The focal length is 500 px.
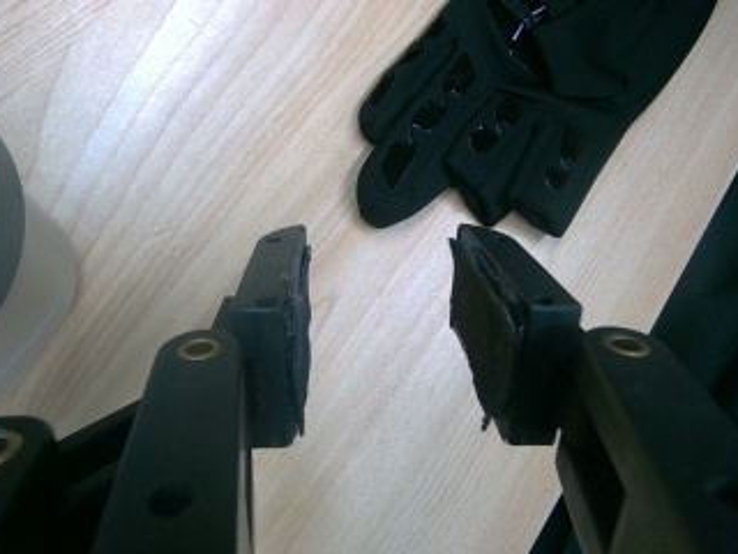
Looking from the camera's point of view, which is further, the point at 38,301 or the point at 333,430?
the point at 333,430

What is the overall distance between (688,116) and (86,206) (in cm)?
27.6

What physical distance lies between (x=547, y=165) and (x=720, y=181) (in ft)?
0.356

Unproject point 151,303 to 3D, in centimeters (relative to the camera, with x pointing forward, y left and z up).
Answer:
(17.5, 7.8, -0.9)

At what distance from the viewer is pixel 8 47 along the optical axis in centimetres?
17.3

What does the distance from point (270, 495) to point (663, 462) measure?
5.96 inches

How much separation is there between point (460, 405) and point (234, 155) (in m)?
0.132

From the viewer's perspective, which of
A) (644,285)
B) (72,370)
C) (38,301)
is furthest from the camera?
(644,285)

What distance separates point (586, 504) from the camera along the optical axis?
0.235 feet

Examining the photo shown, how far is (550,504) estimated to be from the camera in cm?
20.7

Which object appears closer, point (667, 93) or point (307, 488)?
point (307, 488)

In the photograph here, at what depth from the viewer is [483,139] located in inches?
8.02

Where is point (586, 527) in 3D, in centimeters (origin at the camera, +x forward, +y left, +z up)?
(7.2, -3.1, -3.5)

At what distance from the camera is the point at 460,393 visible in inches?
7.97

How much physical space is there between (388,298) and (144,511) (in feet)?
0.504

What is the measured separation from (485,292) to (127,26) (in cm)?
17.5

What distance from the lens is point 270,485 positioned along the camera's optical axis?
0.178 meters

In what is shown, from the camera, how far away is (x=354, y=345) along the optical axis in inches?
7.60

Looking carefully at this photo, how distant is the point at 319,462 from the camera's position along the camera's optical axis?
0.184 metres

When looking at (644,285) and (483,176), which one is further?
(644,285)

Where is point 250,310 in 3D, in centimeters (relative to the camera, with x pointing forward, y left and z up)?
(8.0, 1.9, -0.5)

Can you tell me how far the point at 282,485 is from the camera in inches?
7.07

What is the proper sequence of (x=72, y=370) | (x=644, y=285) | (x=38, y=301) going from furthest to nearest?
(x=644, y=285)
(x=72, y=370)
(x=38, y=301)
